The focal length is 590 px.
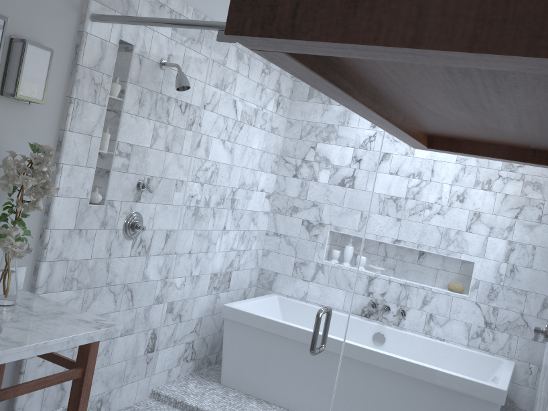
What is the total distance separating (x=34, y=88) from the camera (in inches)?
102

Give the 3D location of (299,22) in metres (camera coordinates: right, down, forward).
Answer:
(0.02, -0.12, 0.40)

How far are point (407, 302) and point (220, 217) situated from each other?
2077 mm

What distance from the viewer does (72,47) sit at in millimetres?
2844

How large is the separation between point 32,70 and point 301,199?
4.40 meters

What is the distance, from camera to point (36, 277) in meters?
2.90

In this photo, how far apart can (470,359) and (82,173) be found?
4127mm

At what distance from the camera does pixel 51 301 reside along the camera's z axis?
8.97 feet

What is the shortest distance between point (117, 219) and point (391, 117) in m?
5.09

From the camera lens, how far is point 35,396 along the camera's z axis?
508 cm

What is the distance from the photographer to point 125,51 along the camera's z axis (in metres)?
6.52

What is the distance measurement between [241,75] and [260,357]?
331 centimetres

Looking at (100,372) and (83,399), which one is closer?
(83,399)

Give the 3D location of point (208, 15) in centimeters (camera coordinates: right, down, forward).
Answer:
(-41, -119, 369)

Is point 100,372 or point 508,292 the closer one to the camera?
point 100,372

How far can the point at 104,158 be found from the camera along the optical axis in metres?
5.92

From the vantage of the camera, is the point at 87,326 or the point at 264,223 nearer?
the point at 87,326

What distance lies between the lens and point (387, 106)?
72 cm

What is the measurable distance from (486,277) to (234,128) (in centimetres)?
311

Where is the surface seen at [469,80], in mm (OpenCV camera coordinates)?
(169, -108, 512)

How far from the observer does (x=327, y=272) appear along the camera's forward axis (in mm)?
6221

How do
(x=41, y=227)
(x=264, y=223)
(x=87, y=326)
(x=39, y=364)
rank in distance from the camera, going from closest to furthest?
(x=87, y=326) → (x=41, y=227) → (x=39, y=364) → (x=264, y=223)

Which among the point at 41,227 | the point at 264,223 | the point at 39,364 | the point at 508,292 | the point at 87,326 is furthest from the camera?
the point at 264,223
